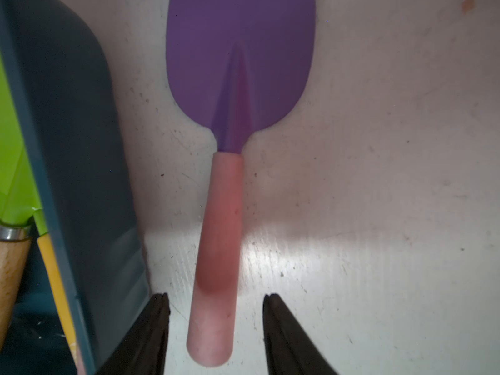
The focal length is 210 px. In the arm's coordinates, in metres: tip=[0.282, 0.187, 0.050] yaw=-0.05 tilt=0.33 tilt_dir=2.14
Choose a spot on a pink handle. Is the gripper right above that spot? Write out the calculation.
Pink handle: pixel (222, 231)
Where the gripper would land: (226, 288)
Gap right in the picture ≈ -0.003 m
Gap up in the picture ≈ 0.027 m
Picture right, in the arm's axes = (cos(yaw), sin(yaw)) = (cos(-0.05), sin(-0.05)) = (0.999, -0.050)
Picture up, in the arm's axes = (-sin(yaw), cos(yaw)) = (0.050, 0.999)
Move = gap right * picture right + gap up * picture up = -0.003 * (0.999, -0.050) + 0.027 * (0.050, 0.999) = (-0.002, 0.027) m
New position = tip + move = (0.282, 0.187) + (-0.002, 0.027) = (0.280, 0.214) m
Length of the move = sqrt((-0.002)^2 + 0.027^2) = 0.027 m
Lined up (within 0.02 m)? 0.027 >= 0.02, so no
